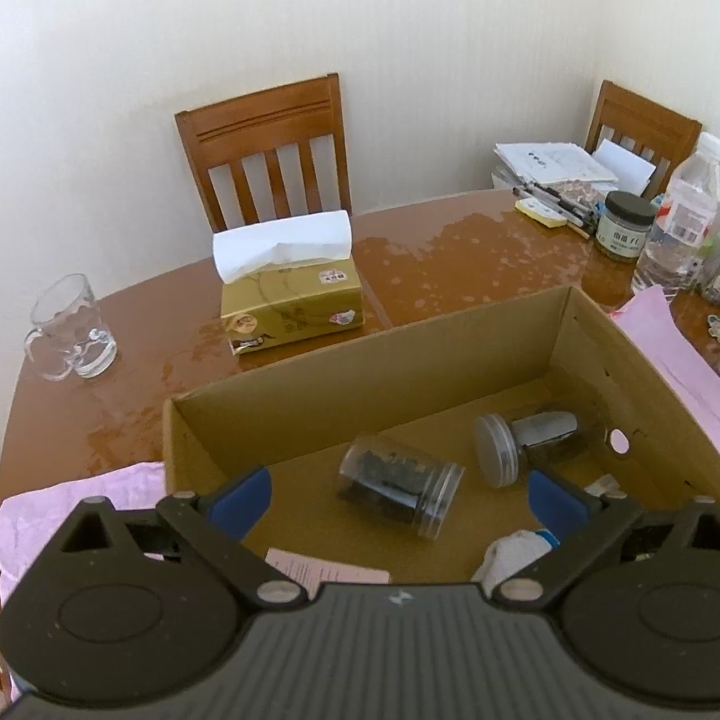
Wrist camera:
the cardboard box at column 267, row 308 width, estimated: 68 millimetres
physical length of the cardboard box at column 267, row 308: 130 millimetres
